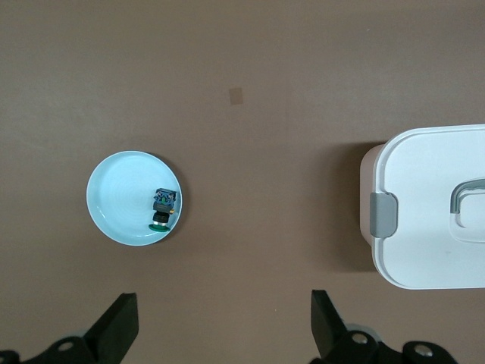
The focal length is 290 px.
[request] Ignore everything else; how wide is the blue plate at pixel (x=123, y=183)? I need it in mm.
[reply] 182mm.
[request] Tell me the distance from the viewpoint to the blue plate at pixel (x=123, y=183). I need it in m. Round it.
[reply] 0.57m.
